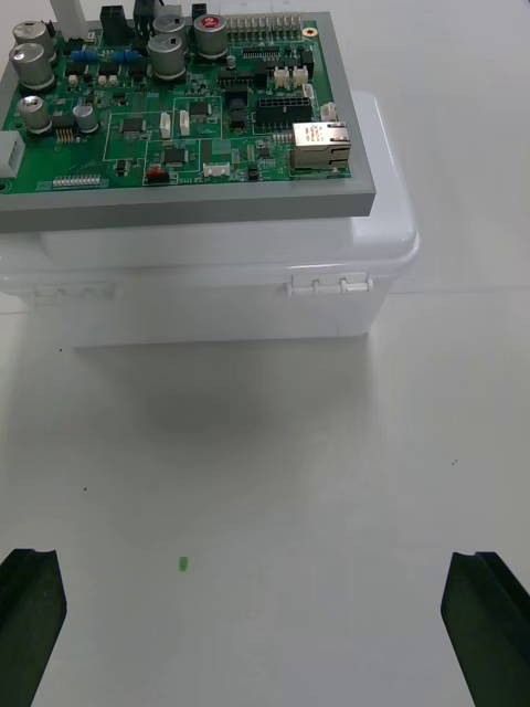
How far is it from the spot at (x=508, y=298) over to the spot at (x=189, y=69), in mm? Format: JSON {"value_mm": 297}
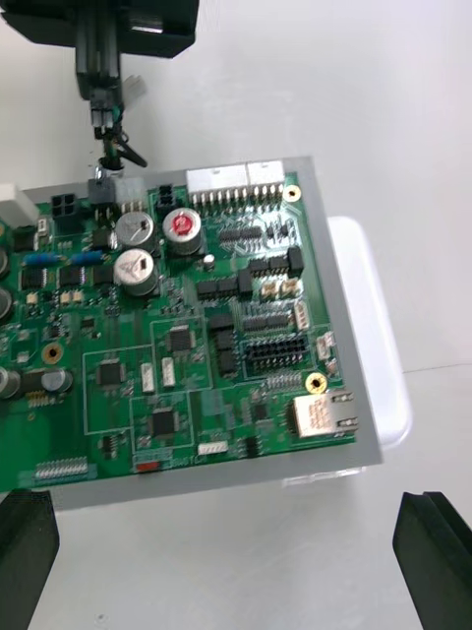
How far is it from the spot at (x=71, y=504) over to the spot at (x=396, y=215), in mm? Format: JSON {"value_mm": 368}
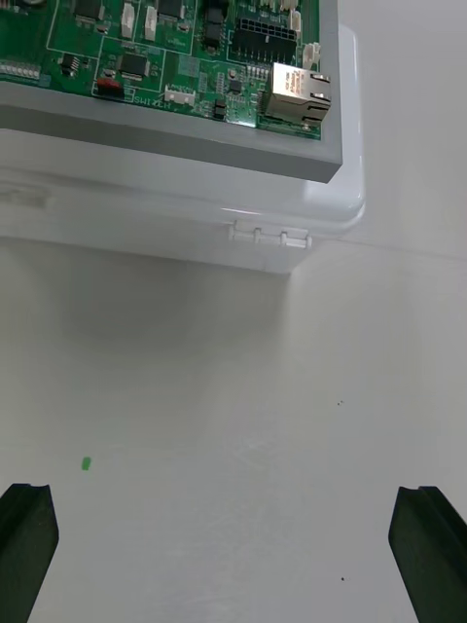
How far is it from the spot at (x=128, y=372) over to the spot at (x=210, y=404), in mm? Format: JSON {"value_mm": 64}
